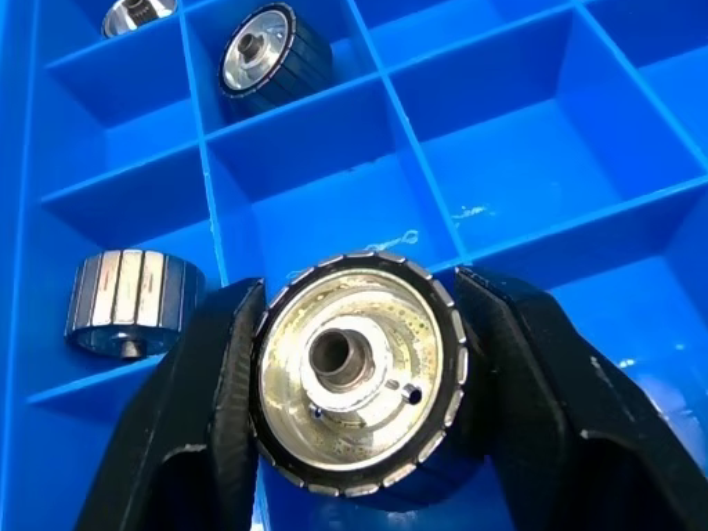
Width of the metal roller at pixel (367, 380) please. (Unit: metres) 0.035 m
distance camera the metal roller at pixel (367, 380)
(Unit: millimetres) 84 mm
